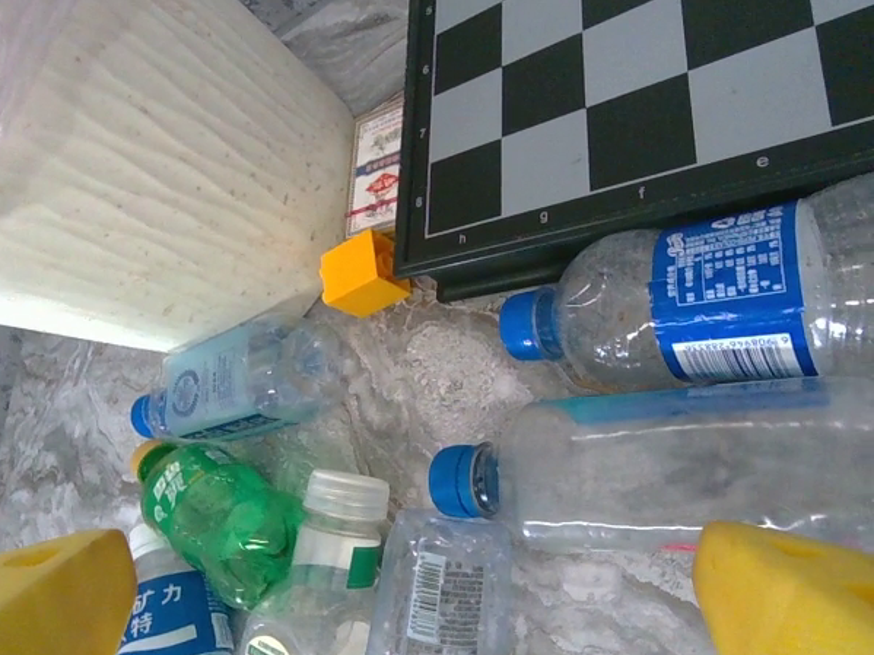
To centre the green bottle seen at (229, 524) in the next shot, should the wrist yaw left or right?
[A] right [B] left
Answer:
B
If the wrist camera were aimed at the blue cap seen at (528, 331), which way should it pan to aim at the green bottle seen at (229, 524), left or right?
[A] left [B] right
Answer:
A
If the blue cap seen at (528, 331) and the blue-labelled bottle seen at (258, 378) were swept leftward together in the camera's view, which of the blue-labelled bottle seen at (258, 378) or the blue cap seen at (528, 331) would be at the back, liable to be bumped from behind?
[A] the blue-labelled bottle [B] the blue cap
Answer:
B
Splitting the image down the middle and listing items per half, on which half's list, right or left, does the blue-labelled bottle seen at (258, 378) not appear?
[A] right [B] left
Answer:
A
